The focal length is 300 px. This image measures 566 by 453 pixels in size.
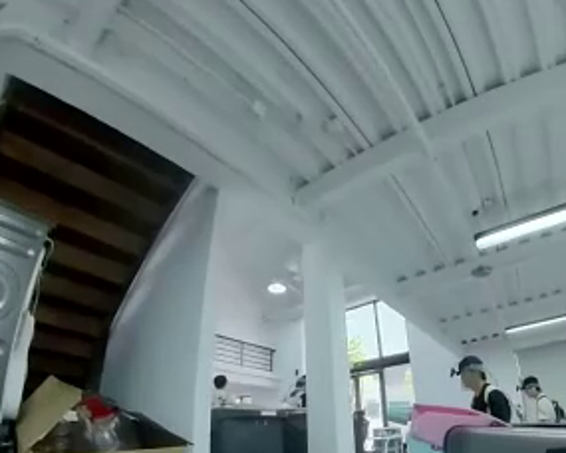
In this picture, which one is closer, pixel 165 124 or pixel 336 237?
pixel 165 124

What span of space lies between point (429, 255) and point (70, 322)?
11.224 feet

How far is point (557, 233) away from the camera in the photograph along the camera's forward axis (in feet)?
8.12

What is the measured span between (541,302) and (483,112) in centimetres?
395.2

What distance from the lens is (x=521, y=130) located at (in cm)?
176.1

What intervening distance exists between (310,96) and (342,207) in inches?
39.47

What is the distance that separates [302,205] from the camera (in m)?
2.26

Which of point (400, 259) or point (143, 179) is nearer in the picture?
point (143, 179)

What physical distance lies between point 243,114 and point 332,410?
188.5 centimetres

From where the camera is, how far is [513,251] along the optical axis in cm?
274.1

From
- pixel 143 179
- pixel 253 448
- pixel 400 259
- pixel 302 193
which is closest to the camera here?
pixel 253 448

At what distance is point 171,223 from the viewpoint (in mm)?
2454

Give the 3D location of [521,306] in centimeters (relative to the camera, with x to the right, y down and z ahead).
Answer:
(380.2, 101.6, 385.3)

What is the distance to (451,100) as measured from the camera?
1709mm

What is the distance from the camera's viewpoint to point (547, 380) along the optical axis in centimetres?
358.7

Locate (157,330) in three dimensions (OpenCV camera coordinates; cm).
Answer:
(-82.7, 62.9, 180.4)

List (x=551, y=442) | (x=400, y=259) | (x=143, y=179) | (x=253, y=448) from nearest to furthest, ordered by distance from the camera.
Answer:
(x=551, y=442) < (x=253, y=448) < (x=143, y=179) < (x=400, y=259)

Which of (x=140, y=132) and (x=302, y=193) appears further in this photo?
(x=302, y=193)

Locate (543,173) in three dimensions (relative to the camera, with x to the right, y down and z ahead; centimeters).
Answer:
(198.6, -57.2, 198.1)

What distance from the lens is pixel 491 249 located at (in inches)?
114.16

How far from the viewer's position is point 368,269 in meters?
2.99

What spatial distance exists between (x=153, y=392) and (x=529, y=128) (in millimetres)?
2939

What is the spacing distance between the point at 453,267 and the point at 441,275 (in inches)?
6.42
